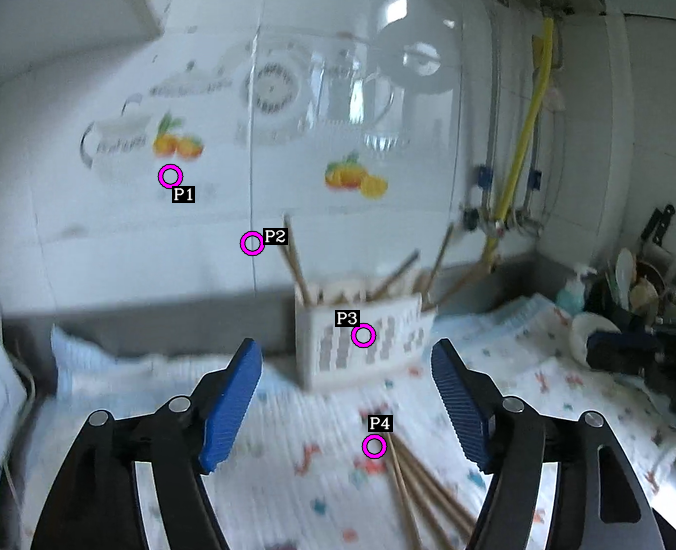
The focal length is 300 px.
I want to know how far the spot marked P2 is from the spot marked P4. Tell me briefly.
I get 29.9 centimetres.
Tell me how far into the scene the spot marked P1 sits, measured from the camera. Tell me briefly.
31.7 centimetres or so.
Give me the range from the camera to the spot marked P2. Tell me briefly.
The spot marked P2 sits about 39.3 centimetres away.
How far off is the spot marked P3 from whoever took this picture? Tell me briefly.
Estimated at 36.1 centimetres.
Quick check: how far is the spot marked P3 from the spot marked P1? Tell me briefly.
~30.7 centimetres
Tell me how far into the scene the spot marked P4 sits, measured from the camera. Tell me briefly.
The depth is 31.2 centimetres.
